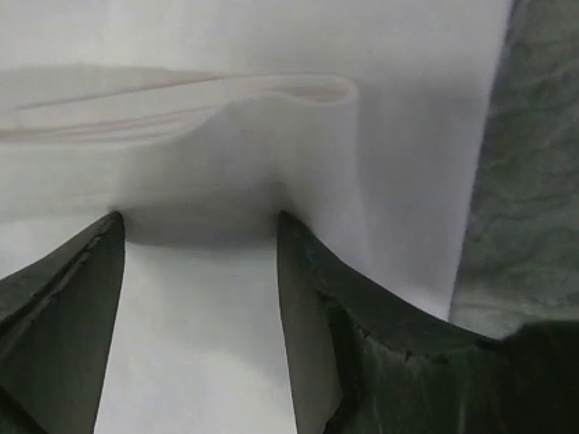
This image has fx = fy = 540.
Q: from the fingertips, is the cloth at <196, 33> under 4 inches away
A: yes
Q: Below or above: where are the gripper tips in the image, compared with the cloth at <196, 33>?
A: below
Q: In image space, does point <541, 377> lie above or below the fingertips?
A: below
